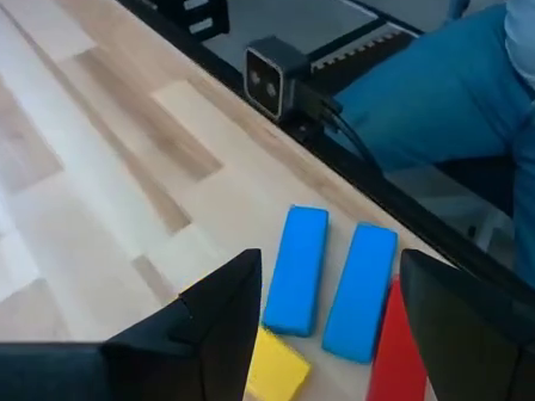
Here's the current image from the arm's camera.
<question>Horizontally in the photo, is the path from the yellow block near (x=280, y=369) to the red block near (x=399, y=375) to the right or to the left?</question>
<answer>Right</answer>
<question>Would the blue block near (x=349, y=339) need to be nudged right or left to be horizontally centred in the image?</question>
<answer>Left</answer>
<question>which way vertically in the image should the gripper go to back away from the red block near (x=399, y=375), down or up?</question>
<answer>Up</answer>
